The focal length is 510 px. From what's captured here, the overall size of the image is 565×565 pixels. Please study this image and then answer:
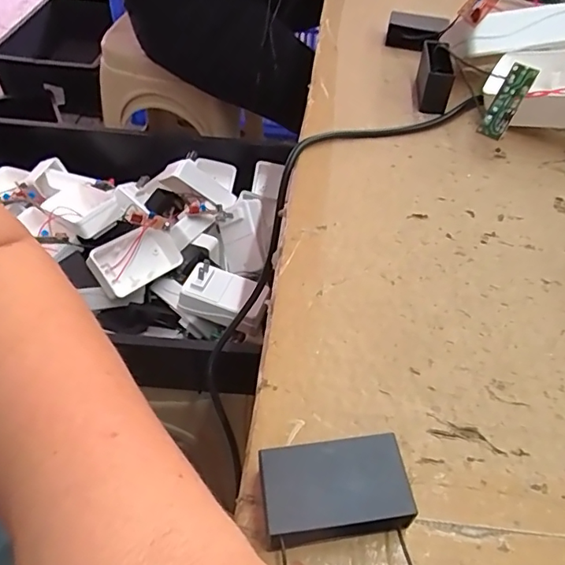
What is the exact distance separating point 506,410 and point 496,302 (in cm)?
5.8

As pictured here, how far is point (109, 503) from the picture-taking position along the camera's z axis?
0.12m

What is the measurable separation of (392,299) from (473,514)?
101 millimetres

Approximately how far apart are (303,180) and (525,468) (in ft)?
0.62

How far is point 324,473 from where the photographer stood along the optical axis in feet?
0.56

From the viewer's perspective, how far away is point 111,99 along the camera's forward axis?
44.33 inches

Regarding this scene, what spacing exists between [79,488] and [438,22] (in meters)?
0.42

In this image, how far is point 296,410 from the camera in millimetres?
203

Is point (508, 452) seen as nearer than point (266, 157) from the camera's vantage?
Yes

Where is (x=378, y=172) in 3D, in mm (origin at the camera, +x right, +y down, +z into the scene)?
(58, -67, 312)

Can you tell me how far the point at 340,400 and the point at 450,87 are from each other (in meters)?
0.24

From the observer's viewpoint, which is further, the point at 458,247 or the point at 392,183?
the point at 392,183

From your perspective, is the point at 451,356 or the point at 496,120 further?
the point at 496,120

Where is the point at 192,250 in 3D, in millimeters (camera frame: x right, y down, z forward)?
(-101, -36, 589)

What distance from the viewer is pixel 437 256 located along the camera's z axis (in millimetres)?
265

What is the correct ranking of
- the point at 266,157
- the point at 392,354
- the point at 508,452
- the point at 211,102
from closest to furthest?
1. the point at 508,452
2. the point at 392,354
3. the point at 266,157
4. the point at 211,102

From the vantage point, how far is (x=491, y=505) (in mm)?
181

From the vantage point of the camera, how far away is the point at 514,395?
21.0 cm

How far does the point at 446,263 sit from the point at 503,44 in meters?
0.19

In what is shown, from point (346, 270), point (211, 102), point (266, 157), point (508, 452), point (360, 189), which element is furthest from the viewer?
point (211, 102)

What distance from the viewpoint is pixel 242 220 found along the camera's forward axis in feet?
1.99

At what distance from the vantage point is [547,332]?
23.3 cm

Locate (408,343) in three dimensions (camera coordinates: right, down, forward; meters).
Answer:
(0.056, 0.027, 0.227)
